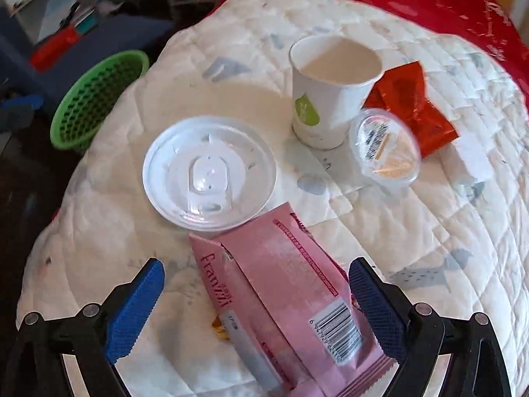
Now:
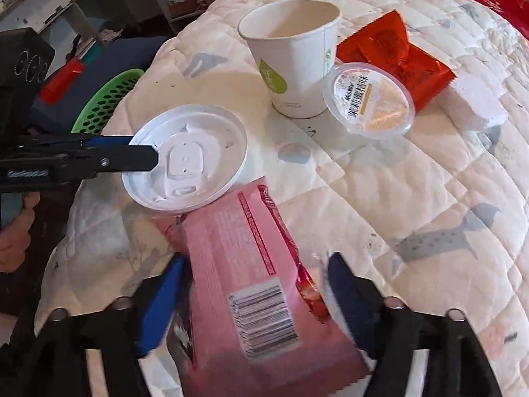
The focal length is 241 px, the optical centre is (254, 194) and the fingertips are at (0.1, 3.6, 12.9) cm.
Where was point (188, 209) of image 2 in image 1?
[218, 229]
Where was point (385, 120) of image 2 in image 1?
[396, 169]
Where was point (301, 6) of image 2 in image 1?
[343, 44]
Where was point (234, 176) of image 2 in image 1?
[266, 201]
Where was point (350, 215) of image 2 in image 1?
[355, 247]
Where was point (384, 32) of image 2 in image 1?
[404, 80]
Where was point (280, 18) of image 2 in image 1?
[323, 51]
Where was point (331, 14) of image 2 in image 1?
[373, 64]
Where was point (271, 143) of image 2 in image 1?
[290, 170]
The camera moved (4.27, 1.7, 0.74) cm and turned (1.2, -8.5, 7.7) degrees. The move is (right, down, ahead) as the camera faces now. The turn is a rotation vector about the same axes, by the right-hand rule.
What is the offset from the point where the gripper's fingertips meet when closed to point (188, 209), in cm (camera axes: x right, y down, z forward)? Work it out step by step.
Same point in image 1: (218, 229)
Lens distortion: small
Corrected for the turn = (218, 229) rotated by (-1.2, 8.5, -7.7) degrees = (259, 236)
Disparity in x = 259 - 188 = 71 px
Pixels from centre = 259 - 254 = 5 px
Depth = (focal length * move right - pixels from centre * move ahead) / disparity = (241 * 4.27 - 5 * 0.74) / 71 = (1029.07 - 3.7) / 71 = 1025.37 / 71 = 14.4 cm
Right of the camera = (x - centre x) * depth / focal length = (188 - 254) * 14.4 / 241 = -3.9 cm
Down from the camera = (y - centre y) * depth / focal length = (209 - 194) * 14.4 / 241 = 0.9 cm
From the fingertips = (right, down, depth) - fingertips = (-3.9, 0.9, 14.4) - (0.1, 3.6, 12.9) = (-4.0, -2.7, 1.5) cm
If I closed now, would that point be between the fingertips? no
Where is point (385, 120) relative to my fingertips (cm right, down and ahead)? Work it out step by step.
Same point in image 1: (396, 169)
Lens distortion: large, but it has little effect on this depth
Corrected for the turn = (396, 169) rotated by (-1.2, 8.5, -7.7) degrees = (444, 148)
Disparity in x = 444 - 385 = 59 px
Pixels from centre = 444 - 254 = 190 px
Depth = (focal length * move right - pixels from centre * move ahead) / disparity = (241 * 4.27 - 190 * 0.74) / 59 = (1029.07 - 140.6) / 59 = 888.47 / 59 = 15.1 cm
Right of the camera ≈ 9.5 cm
Down from the camera ≈ -5.4 cm
From the fingertips = (right, down, depth) - fingertips = (9.5, -5.4, 15.1) - (0.1, 3.6, 12.9) = (9.4, -9.0, 2.2) cm
If I closed now, would that point be between the fingertips? no
